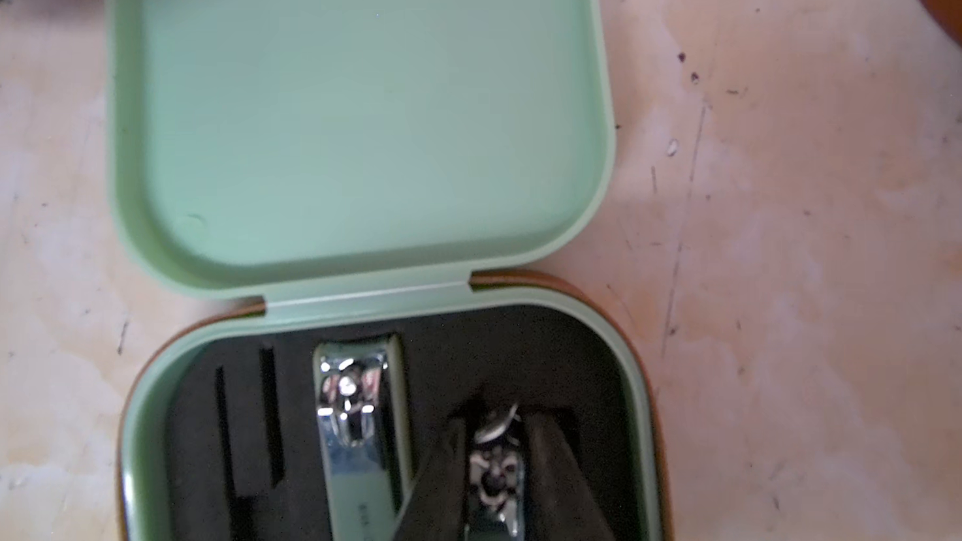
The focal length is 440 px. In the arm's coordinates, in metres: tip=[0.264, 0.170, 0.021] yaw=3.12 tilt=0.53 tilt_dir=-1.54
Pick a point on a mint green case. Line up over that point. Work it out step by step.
Mint green case: pixel (361, 46)
Going straight down, the gripper lands at: (491, 459)
Error right in the image: about -0.034 m
Error up in the image: about 0.088 m
Image right, in the arm's axes = (cos(yaw), sin(yaw)) = (cos(3.12), sin(3.12)) = (-1.000, 0.022)
Image up, in the arm's axes = (-sin(yaw), cos(yaw)) = (-0.022, -1.000)
Move = error right * image right + error up * image up = -0.034 * (-1.000, 0.022) + 0.088 * (-0.022, -1.000) = (0.032, -0.089) m
Target = tip + move = (0.264, 0.170) + (0.032, -0.089) = (0.296, 0.081) m
Distance to move = sqrt(0.032^2 + (-0.089)^2) = 0.095 m
Lined up before moving (within 0.02 m)? 0.095 >= 0.02, so no
